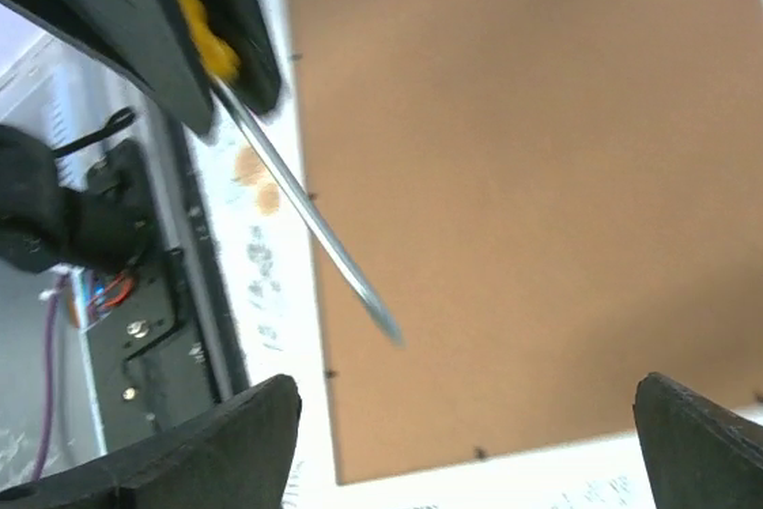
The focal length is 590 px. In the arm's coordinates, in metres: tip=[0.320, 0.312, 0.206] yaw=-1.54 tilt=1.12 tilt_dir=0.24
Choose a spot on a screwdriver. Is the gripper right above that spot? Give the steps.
Screwdriver: pixel (216, 55)
Spot straight below the gripper: (607, 410)
Offset right in the picture ≈ -0.058 m
Offset up in the picture ≈ 0.089 m
Picture right, in the arm's axes = (cos(yaw), sin(yaw)) = (cos(-1.54), sin(-1.54)) = (0.031, -1.000)
Picture up, in the arm's axes = (-sin(yaw), cos(yaw)) = (1.000, 0.031)
Move = offset right × picture right + offset up × picture up = -0.058 × (0.031, -1.000) + 0.089 × (1.000, 0.031) = (0.087, 0.061) m
Target = tip + move = (0.320, 0.312) + (0.087, 0.061) = (0.407, 0.373) m
Distance to move = √(0.087² + 0.061²) = 0.106 m
Lined up (within 0.02 m)? 0.106 ≥ 0.02, so no
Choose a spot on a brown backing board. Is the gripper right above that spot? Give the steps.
Brown backing board: pixel (570, 183)
Spot straight below the gripper: (607, 410)
Offset right in the picture ≈ -0.013 m
Offset up in the picture ≈ 0.129 m
Picture right, in the arm's axes = (cos(yaw), sin(yaw)) = (cos(-1.54), sin(-1.54)) = (0.031, -1.000)
Picture up, in the arm's axes = (-sin(yaw), cos(yaw)) = (1.000, 0.031)
Move = offset right × picture right + offset up × picture up = -0.013 × (0.031, -1.000) + 0.129 × (1.000, 0.031) = (0.129, 0.017) m
Target = tip + move = (0.320, 0.312) + (0.129, 0.017) = (0.449, 0.329) m
Distance to move = √(0.129² + 0.017²) = 0.130 m
Lined up (within 0.02 m)? 0.130 ≥ 0.02, so no
